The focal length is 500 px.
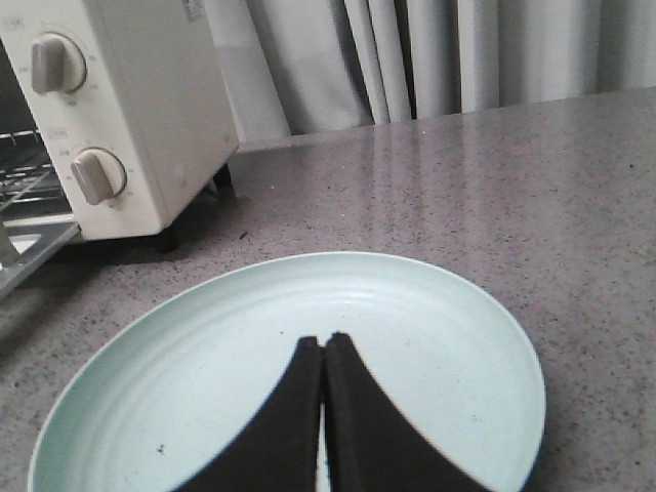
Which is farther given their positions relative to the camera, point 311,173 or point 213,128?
point 311,173

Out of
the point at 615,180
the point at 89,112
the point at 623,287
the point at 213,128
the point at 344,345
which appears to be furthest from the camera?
the point at 213,128

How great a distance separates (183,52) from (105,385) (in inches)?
11.52

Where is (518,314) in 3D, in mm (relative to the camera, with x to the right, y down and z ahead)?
(99, 42, 269)

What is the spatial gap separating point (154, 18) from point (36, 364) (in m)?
0.257

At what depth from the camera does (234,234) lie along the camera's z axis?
1.379ft

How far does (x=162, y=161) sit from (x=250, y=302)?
0.481 ft

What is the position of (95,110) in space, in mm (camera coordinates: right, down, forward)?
(-157, -83, 336)

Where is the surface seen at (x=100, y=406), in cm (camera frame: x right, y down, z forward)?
(-10.6, 7.8, 23.2)

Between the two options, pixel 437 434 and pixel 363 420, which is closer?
pixel 363 420

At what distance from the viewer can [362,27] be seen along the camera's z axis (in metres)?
0.617

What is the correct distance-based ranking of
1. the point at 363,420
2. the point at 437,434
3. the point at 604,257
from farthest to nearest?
1. the point at 604,257
2. the point at 437,434
3. the point at 363,420

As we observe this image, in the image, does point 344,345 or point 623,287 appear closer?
point 344,345

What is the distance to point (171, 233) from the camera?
1.317ft

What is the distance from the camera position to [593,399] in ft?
0.696

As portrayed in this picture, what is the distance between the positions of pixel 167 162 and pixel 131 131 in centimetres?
4.5

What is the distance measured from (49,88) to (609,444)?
1.157ft

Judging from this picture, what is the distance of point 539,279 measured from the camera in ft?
0.964

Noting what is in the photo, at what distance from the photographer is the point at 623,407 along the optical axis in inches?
8.11

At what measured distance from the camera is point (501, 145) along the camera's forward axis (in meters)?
0.515

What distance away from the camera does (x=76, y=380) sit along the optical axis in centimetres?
23.0

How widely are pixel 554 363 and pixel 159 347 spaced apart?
0.646ft

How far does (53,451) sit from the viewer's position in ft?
0.661
